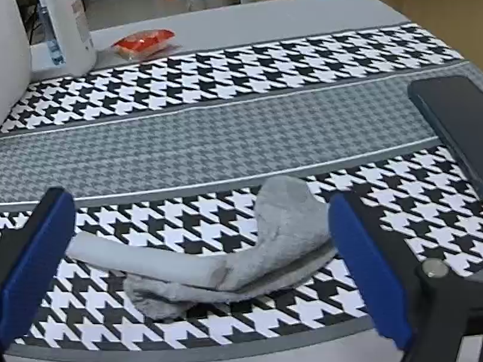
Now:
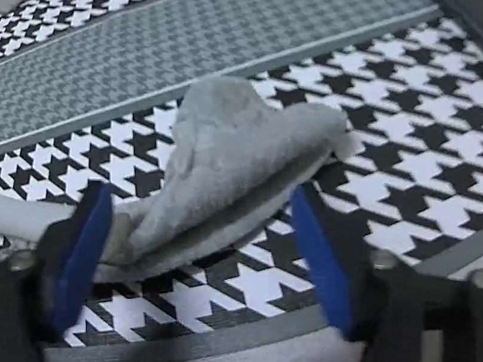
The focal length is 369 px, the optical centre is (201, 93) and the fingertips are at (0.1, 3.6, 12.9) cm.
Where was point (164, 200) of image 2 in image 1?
[261, 253]
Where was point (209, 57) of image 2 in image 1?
[272, 158]
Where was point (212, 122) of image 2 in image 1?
[286, 207]
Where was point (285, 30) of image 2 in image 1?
[328, 145]
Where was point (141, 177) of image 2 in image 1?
[226, 239]
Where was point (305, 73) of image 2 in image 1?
[340, 179]
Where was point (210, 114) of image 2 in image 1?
[284, 202]
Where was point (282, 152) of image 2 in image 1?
[330, 231]
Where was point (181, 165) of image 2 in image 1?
[271, 233]
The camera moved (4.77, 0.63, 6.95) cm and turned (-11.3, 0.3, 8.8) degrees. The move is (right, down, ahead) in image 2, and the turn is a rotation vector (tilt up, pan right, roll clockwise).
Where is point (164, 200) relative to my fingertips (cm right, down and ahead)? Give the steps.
In image 1: (261, 253)
Lens distortion: too large to triangulate
Depth by eye ≈ 11.7 cm
Right of the camera = (x - centre x) × depth / focal length = (164 - 201) × 11.7 / 369 = -1.2 cm
Down from the camera = (y - centre y) × depth / focal length = (200 - 93) × 11.7 / 369 = 3.4 cm
From the fingertips = (right, down, depth) - fingertips = (-1.2, 3.4, 11.7) - (0.1, 3.6, 12.9) = (-1.3, -0.2, -1.2) cm
If I closed now, would that point be between the fingertips? yes
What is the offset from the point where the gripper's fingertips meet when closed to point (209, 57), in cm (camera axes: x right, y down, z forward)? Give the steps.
In image 1: (272, 158)
Lens distortion: small
Without the rotation = (272, 158) rotated by (11.3, -0.3, -8.8) degrees = (273, 74)
Shift in x = 273 - 209 = 64 px
Pixels from centre = 273 - 201 = 72 px
Depth = (focal length × move right - pixels from centre × move ahead) / shift = (369 × 4.77 - 72 × 6.95) / 64 = (1760.13 - 500.4) / 64 = 1259.73 / 64 = 19.7 cm
Right of the camera = (x - centre x) × depth / focal length = (209 - 201) × 19.7 / 369 = 0.4 cm
Down from the camera = (y - centre y) × depth / focal length = (57 - 93) × 19.7 / 369 = -1.9 cm
From the fingertips = (right, down, depth) - fingertips = (0.4, -1.9, 19.7) - (0.1, 3.6, 12.9) = (0.3, -5.5, 6.8) cm
If I closed now, would that point be between the fingertips? no
